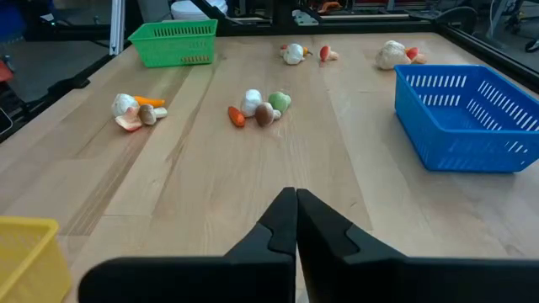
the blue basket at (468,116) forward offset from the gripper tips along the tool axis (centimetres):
24.3
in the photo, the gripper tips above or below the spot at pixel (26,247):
above
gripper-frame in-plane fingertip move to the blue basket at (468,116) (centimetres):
right by 24.0 / down by 2.2
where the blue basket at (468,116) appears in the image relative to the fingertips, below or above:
above
